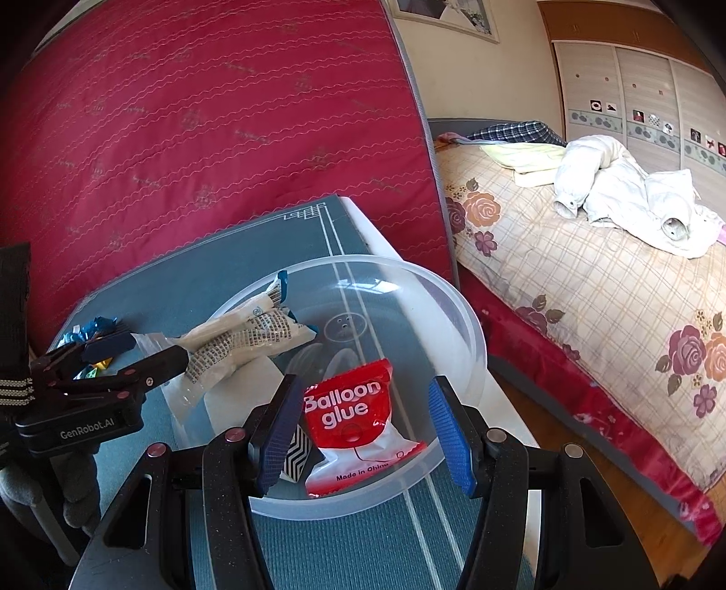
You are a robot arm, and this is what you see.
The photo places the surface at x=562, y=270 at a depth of 629 mm.
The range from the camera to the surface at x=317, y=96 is 567 mm.
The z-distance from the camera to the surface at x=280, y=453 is 82 mm.
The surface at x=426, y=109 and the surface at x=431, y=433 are 1921 mm apart.
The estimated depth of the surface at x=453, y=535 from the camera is 103 mm.
